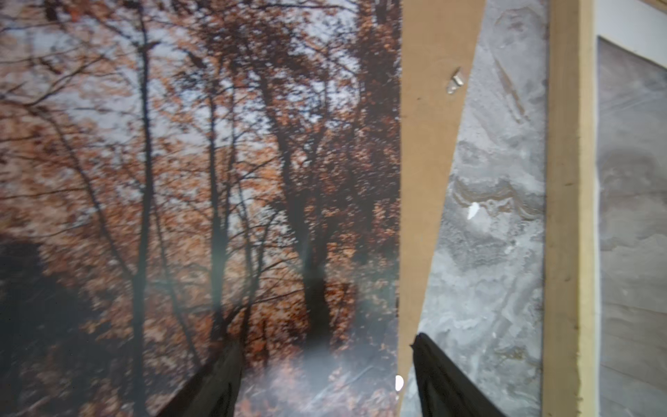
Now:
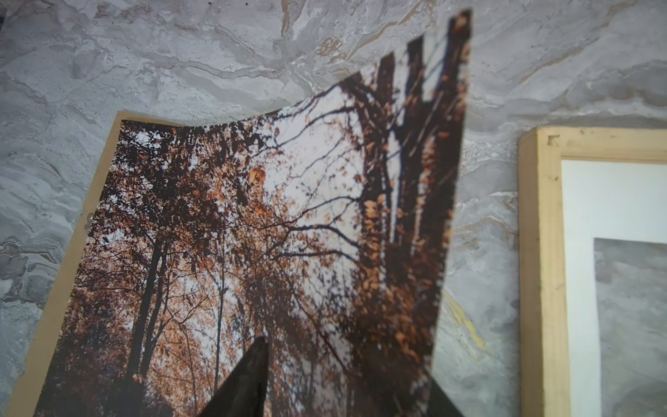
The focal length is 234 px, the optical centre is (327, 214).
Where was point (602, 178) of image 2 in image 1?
out of view
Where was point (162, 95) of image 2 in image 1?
out of view
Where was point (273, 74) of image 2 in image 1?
out of view
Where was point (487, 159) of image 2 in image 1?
out of view
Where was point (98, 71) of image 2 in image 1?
out of view
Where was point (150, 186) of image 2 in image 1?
out of view
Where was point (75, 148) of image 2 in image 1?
out of view
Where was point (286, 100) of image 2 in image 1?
out of view
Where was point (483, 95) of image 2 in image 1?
out of view
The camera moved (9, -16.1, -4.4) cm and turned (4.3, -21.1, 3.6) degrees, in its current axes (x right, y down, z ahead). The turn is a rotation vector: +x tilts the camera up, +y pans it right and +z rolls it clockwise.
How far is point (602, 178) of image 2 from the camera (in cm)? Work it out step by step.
Match in image 1: out of view, so can't triangulate
Depth by eye ≈ 16.9 cm
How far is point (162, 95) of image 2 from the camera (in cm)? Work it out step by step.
Match in image 1: out of view, so can't triangulate
Depth by eye ≈ 23.0 cm
